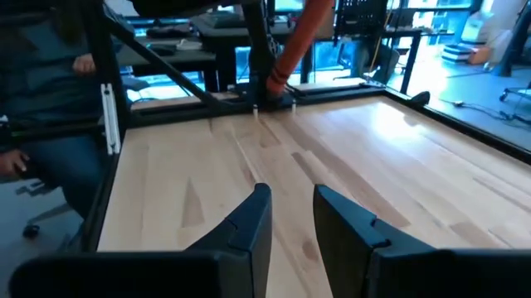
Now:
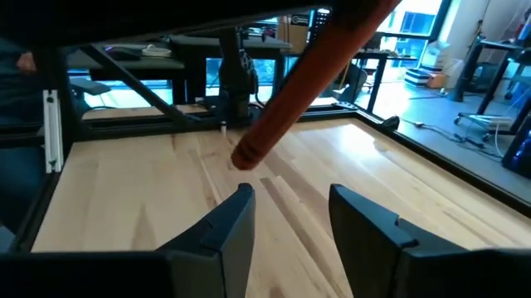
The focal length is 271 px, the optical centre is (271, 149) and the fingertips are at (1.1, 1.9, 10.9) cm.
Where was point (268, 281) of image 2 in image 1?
[302, 236]
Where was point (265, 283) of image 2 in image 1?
[299, 237]
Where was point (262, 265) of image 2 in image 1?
[295, 224]
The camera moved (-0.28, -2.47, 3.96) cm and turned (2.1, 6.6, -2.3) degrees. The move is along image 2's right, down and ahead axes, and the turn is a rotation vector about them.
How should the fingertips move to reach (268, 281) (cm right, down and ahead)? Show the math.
Match in image 1: (302, 236)
Lens distortion: small
With the camera's turn undone = (302, 236) rotated by (-2.1, -6.6, 2.3) degrees = (267, 247)
Parallax in y = 247 - 281 = -34 px
Pixels from centre = 247 - 149 = 98 px
Depth = (focal length × move down - pixels from centre × move ahead) / parallax = (271 × (-2.47) - 98 × 3.96) / (-34) = (-669.37 - 388.08) / (-34) = -1057.45 / (-34) = 31.1 cm
Right of the camera = (x - centre x) × depth / focal length = (268 - 271) × 31.1 / 271 = -0.3 cm
Down from the camera = (y - centre y) × depth / focal length = (281 - 149) × 31.1 / 271 = 15.1 cm
Offset = (right, down, depth) - fingertips = (-0.3, 15.1, 31.1) - (1.1, 1.9, 10.9) = (-1.4, 13.2, 20.2) cm
Would closing now pinch that exact spot? no
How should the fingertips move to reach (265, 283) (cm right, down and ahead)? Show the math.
Match in image 1: (299, 237)
Lens distortion: small
With the camera's turn undone = (299, 237) rotated by (-2.1, -6.6, 2.3) degrees = (264, 248)
Parallax in y = 248 - 283 = -35 px
Pixels from centre = 248 - 149 = 99 px
Depth = (focal length × move down - pixels from centre × move ahead) / parallax = (271 × (-2.47) - 99 × 3.96) / (-35) = (-669.37 - 392.04) / (-35) = -1061.41 / (-35) = 30.3 cm
Right of the camera ≈ -0.7 cm
Down from the camera ≈ 15.2 cm
Offset = (right, down, depth) - fingertips = (-0.7, 15.2, 30.3) - (1.1, 1.9, 10.9) = (-1.8, 13.3, 19.4) cm
Would closing now pinch that exact spot? no
